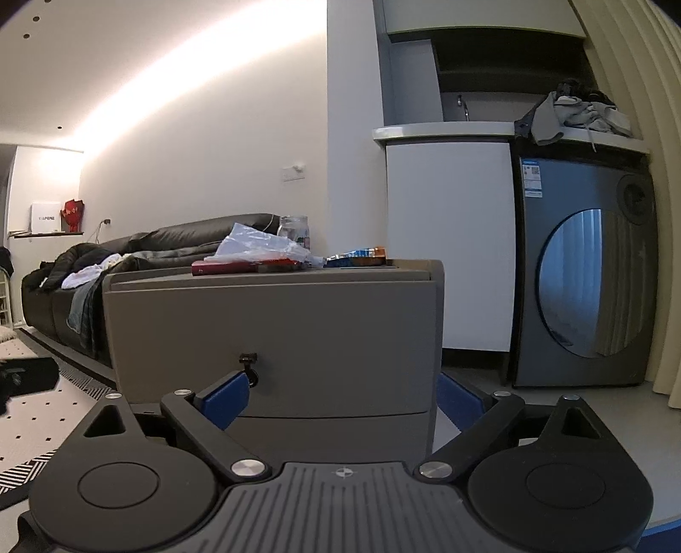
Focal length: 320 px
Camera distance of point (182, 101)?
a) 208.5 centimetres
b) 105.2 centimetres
a
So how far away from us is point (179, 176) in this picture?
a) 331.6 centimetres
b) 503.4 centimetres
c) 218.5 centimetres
c
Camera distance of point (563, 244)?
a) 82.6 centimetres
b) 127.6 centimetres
a
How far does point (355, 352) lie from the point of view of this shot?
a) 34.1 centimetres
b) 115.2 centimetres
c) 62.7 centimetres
a
